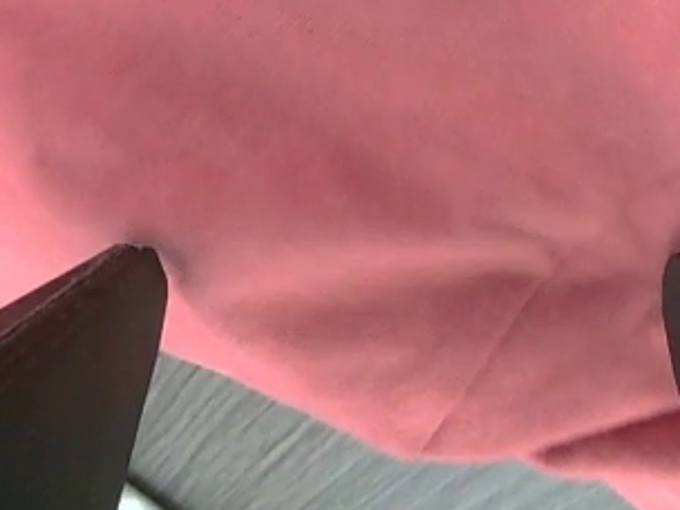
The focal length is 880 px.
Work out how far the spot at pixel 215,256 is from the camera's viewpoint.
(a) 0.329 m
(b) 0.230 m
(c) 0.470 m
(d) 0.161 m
(d)
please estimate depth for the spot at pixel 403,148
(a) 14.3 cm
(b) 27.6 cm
(a)
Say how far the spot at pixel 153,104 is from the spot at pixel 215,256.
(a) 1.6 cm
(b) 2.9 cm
(b)
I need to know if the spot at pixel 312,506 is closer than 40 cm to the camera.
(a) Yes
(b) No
(a)
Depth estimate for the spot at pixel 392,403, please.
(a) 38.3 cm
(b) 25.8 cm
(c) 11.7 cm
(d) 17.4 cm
(d)
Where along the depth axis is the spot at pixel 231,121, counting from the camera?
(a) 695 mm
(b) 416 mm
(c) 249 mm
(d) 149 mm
(d)
